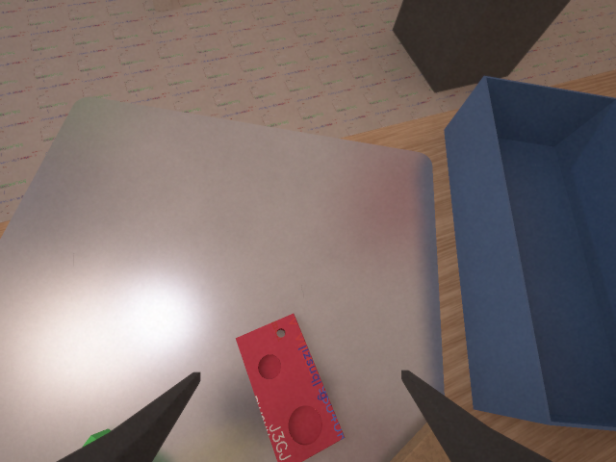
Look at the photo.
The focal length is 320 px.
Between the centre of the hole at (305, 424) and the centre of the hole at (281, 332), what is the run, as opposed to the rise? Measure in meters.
0.060

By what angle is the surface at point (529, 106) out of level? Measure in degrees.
90

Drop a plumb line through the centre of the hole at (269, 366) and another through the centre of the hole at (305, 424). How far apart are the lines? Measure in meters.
0.043

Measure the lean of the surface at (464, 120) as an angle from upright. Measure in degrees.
0

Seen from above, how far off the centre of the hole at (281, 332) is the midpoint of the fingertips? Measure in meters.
0.027

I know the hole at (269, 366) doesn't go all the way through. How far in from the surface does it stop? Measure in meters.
0.005

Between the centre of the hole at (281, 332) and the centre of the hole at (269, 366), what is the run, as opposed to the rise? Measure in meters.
0.023

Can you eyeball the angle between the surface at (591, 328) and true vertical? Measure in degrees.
90

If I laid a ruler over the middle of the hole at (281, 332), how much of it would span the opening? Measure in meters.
0.006

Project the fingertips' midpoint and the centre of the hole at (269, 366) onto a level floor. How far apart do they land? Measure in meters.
0.014

